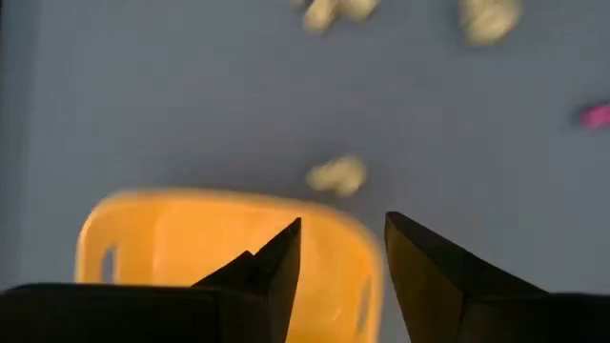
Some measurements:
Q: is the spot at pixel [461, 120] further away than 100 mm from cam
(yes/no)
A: yes
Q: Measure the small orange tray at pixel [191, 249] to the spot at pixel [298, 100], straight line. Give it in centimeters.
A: 13
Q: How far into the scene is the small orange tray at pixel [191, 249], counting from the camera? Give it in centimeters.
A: 21
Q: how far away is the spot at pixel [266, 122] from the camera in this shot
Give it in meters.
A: 0.21
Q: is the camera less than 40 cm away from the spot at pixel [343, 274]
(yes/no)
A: yes
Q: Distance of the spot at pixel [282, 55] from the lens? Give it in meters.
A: 0.20
